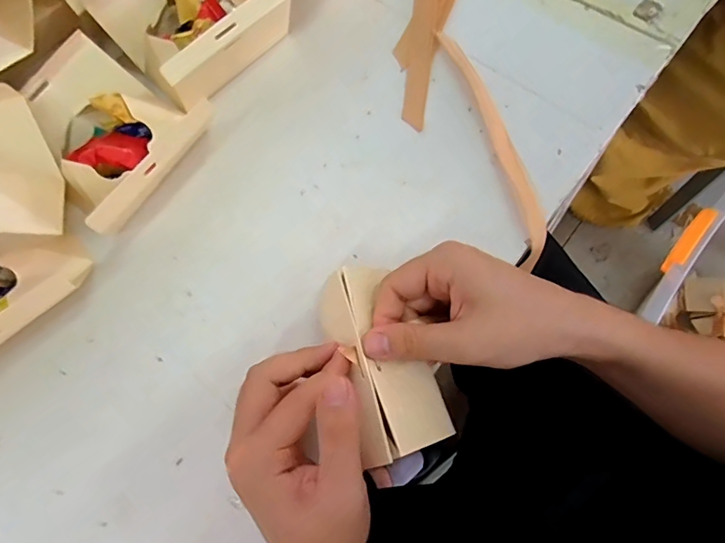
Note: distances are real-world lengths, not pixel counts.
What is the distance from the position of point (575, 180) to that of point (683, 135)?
1.598 ft

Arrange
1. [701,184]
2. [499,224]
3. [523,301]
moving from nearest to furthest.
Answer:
[523,301] → [499,224] → [701,184]

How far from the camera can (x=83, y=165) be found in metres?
0.389

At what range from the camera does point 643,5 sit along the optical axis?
0.411 m

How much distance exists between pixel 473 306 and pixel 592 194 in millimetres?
880

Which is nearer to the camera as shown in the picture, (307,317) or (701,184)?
(307,317)

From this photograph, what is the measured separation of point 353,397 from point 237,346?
149 millimetres

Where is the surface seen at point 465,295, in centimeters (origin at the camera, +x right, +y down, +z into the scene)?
(6.5, 1.5, 28.1)

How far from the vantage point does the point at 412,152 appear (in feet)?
1.329

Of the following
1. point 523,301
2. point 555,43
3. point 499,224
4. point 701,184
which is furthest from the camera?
point 701,184

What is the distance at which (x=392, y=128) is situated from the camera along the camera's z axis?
0.418m

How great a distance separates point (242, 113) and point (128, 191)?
5.31 inches

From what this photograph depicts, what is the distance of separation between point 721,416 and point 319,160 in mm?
383

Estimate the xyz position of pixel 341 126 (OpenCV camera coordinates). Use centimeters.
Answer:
(-1.8, -13.5, 42.8)

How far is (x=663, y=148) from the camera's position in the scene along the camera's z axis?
776mm

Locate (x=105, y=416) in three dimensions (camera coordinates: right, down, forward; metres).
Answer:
(-0.200, 0.114, 0.381)

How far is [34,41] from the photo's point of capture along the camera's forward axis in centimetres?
41.2

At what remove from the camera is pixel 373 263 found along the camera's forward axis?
38.2cm

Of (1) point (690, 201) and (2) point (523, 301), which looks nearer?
(2) point (523, 301)

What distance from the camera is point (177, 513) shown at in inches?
13.75

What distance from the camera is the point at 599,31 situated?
41.4 cm

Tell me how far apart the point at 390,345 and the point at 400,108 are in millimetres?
241
